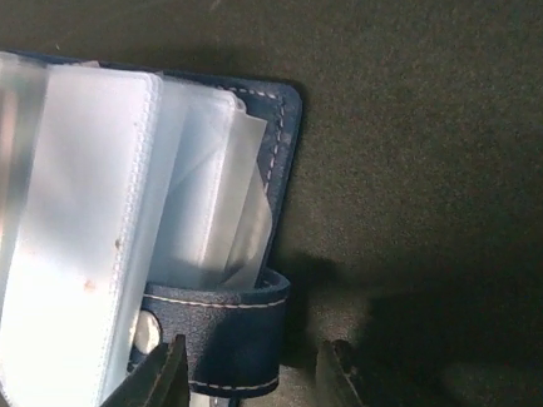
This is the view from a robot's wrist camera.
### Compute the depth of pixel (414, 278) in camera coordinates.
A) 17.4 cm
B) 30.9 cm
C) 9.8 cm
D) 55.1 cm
C

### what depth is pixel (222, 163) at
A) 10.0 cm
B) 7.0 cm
A

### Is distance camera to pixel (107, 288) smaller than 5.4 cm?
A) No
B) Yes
A

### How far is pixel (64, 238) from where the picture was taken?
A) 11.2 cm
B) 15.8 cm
A

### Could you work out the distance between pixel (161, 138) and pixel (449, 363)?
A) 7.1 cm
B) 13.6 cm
A

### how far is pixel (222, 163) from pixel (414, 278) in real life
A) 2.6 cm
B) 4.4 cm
B

